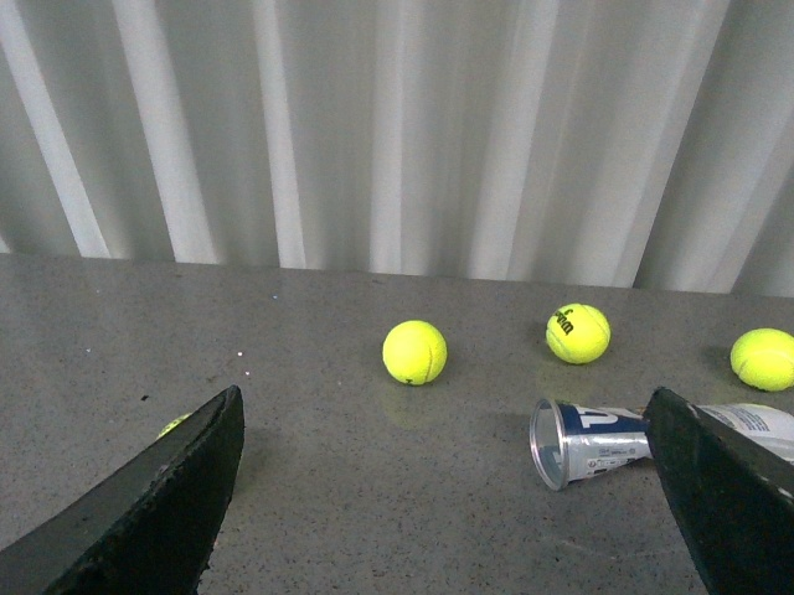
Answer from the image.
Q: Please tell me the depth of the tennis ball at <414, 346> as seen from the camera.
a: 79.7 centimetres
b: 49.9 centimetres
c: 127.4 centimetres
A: b
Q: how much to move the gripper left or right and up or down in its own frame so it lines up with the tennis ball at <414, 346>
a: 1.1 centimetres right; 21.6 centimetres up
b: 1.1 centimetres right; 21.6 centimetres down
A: b
